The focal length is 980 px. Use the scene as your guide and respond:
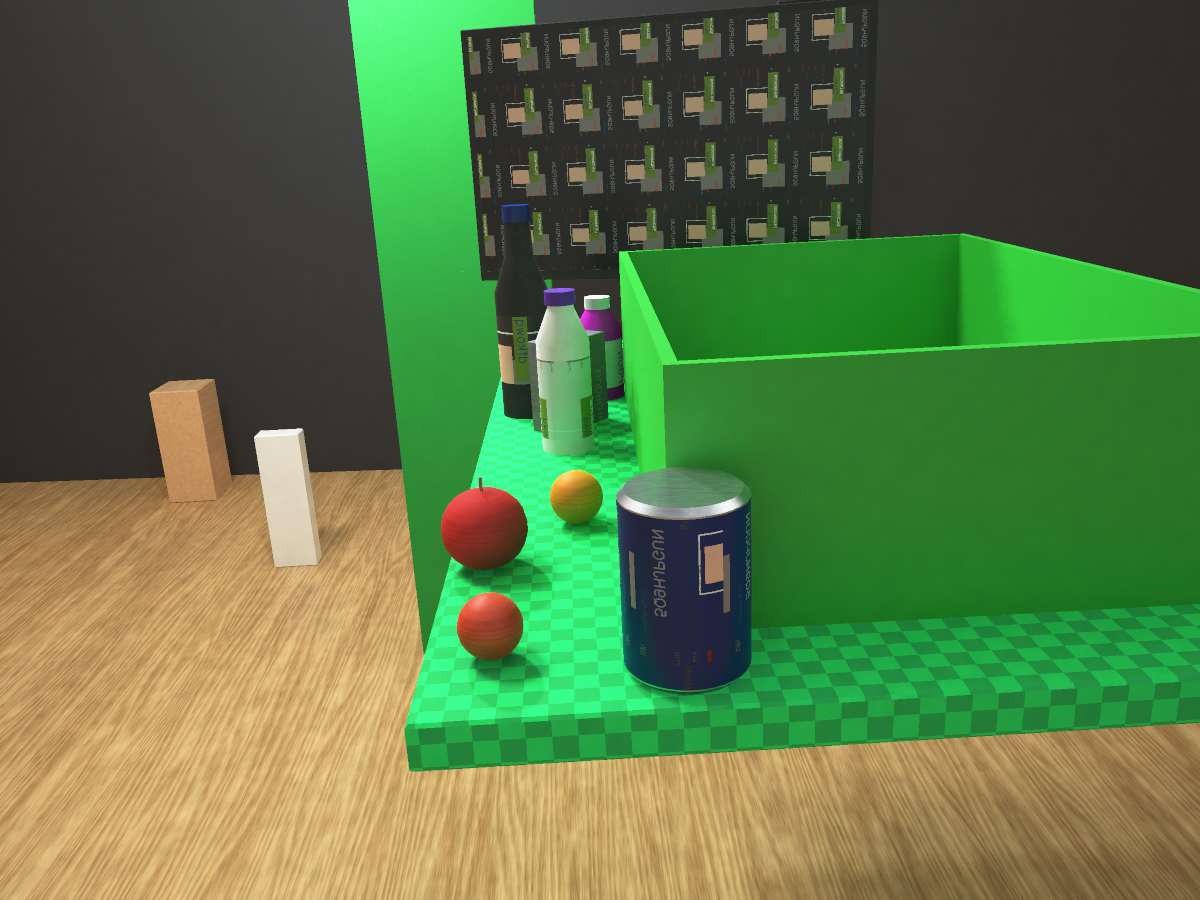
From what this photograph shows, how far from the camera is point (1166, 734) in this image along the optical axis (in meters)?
1.910

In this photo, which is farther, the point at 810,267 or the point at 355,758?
the point at 355,758

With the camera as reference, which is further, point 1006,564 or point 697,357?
point 697,357

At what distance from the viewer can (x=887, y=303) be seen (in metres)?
1.147

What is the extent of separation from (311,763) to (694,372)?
167.1cm

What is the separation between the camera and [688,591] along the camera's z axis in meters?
0.518

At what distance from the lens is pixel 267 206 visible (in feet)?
11.322

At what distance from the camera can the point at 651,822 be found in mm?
1739

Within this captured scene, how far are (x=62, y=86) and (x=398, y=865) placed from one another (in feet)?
9.774

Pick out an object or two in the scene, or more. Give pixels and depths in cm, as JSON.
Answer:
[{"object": "bottle", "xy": [518, 310], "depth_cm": 106.2}]

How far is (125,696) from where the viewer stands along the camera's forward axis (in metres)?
2.238

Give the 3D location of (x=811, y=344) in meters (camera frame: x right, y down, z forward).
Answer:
(0.250, -0.124, 1.159)

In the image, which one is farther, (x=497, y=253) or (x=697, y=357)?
(x=497, y=253)

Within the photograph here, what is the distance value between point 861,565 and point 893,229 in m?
3.037

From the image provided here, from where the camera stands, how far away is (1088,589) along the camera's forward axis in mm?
607

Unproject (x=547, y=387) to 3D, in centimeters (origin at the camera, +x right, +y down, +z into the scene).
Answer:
(-5.1, -6.0, 95.1)

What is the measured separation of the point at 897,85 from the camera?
3252 mm

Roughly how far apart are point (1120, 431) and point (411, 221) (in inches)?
66.73
